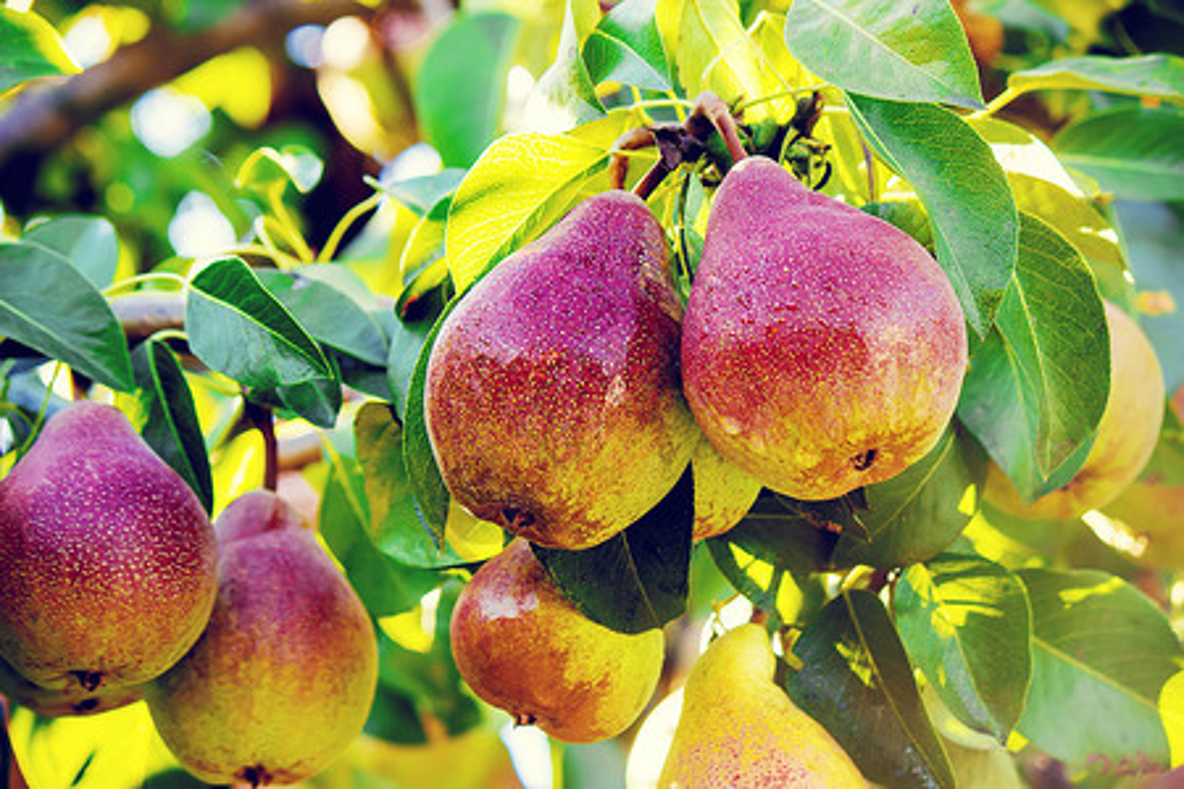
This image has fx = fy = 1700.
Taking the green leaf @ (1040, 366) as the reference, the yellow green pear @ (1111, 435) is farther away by 10.8 cm.
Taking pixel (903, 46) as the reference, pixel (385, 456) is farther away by 12.7 cm.
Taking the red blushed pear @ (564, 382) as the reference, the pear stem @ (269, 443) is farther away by 18.6 cm.
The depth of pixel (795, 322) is 37.3 cm.
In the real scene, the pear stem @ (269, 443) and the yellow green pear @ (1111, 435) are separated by 27.4 cm, point to point.
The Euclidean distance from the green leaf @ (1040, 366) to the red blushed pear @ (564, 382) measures 13.1 cm.
